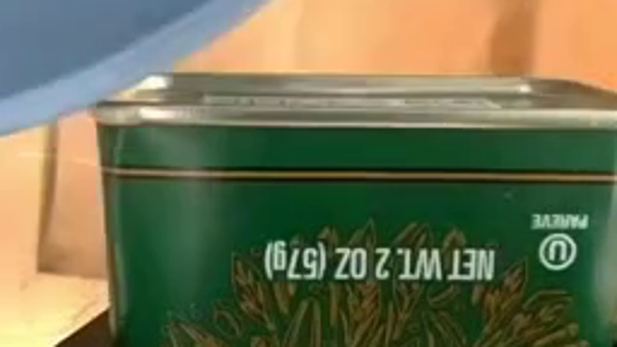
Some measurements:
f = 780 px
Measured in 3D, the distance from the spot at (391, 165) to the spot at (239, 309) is 0.02 m.
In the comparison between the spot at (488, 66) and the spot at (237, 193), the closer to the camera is the spot at (237, 193).
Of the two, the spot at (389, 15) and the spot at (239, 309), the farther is the spot at (389, 15).
